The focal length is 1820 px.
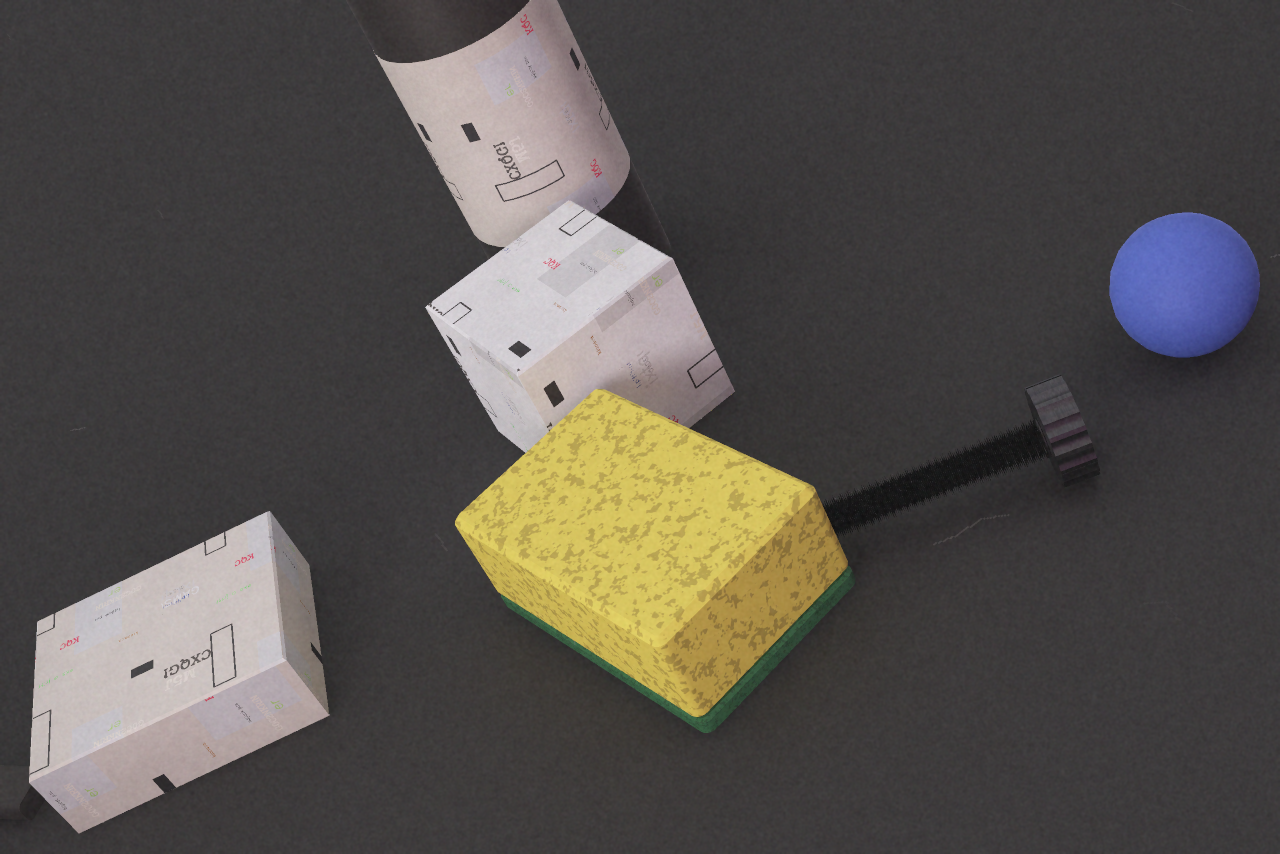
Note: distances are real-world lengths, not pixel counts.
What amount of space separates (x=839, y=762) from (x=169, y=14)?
69.4 cm

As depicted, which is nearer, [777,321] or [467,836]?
[467,836]

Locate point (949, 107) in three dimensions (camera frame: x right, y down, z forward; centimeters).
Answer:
(11.0, -11.3, 64.4)

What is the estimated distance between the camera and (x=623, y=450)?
20.11 inches

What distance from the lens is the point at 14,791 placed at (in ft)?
1.81

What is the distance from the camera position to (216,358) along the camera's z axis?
70.9cm

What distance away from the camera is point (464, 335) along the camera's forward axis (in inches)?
21.68

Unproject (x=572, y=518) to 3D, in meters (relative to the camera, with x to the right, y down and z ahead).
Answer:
(-0.019, 0.025, 0.498)

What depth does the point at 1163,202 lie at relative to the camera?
1.843 feet

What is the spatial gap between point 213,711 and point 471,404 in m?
0.15

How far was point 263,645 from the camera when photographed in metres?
0.53

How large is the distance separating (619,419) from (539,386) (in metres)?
0.03

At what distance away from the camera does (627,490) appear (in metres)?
0.50

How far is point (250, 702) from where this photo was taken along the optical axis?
525 mm

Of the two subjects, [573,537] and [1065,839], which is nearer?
[1065,839]

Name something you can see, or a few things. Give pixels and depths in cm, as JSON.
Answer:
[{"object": "box", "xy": [175, 673], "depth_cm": 53.3}, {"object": "ball", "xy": [1184, 285], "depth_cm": 48.2}]

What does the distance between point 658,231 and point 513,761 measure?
0.21 metres

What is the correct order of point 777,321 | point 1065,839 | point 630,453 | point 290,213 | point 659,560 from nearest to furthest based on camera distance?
point 1065,839 < point 659,560 < point 630,453 < point 777,321 < point 290,213
